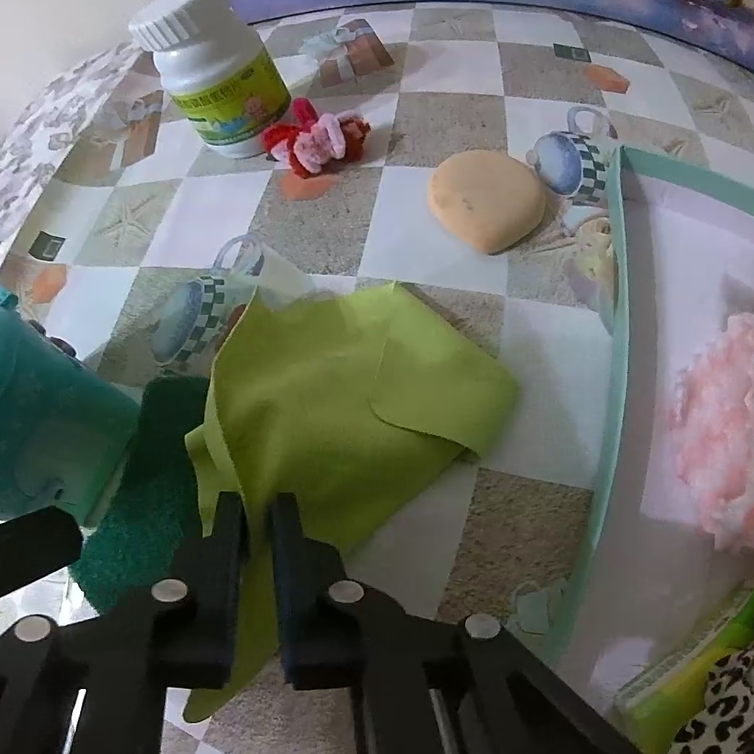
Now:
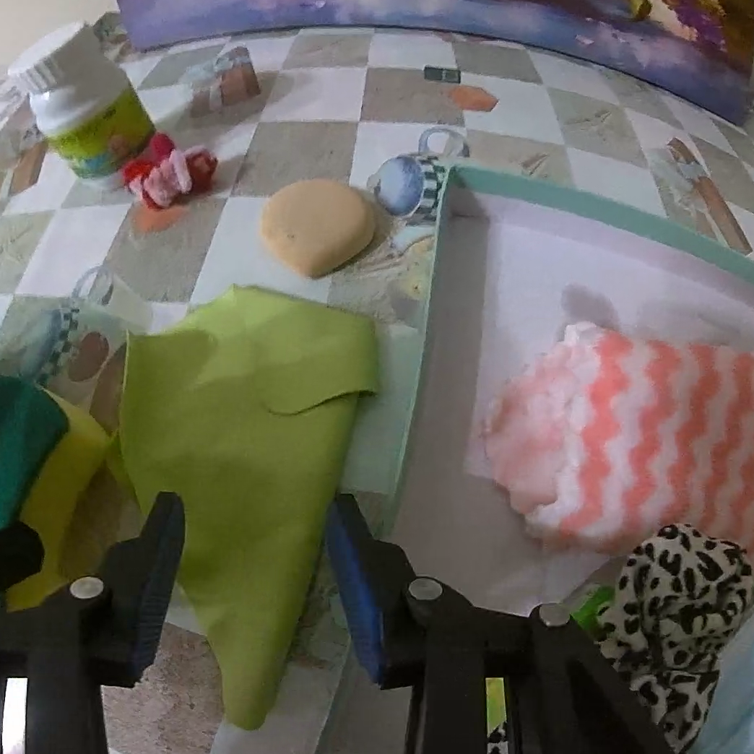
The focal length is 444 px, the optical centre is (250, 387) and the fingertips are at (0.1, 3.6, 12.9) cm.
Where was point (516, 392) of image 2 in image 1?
[693, 381]
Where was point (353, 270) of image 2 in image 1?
[528, 248]
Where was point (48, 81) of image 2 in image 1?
[180, 36]
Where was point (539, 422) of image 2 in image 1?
[714, 413]
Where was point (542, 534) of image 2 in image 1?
[722, 528]
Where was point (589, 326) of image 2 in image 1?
[753, 317]
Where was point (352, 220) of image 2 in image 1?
[529, 192]
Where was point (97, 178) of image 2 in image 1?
[232, 143]
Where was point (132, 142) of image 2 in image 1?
[270, 106]
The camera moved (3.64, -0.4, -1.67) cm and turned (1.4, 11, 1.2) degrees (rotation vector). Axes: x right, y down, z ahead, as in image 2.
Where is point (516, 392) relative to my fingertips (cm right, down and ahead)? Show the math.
In image 1: (693, 381)
Lens distortion: too large to triangulate
Estimated depth ≈ 13.7 cm
Right of the camera ≈ 9.4 cm
Down from the camera ≈ 0.2 cm
Offset = (right, down, depth) − fingertips = (9.4, 0.2, 13.7) − (0.1, 3.6, 12.9) = (9.3, -3.4, 0.8) cm
Between the fingers? no
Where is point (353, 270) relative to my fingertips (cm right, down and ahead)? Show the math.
In image 1: (528, 248)
Lens distortion: too large to triangulate
Estimated depth ≈ 18.2 cm
Right of the camera ≈ 4.4 cm
Down from the camera ≈ -5.0 cm
Offset = (right, down, depth) − fingertips = (4.4, -5.0, 18.2) − (0.1, 3.6, 12.9) = (4.3, -8.6, 5.3) cm
Between the fingers? no
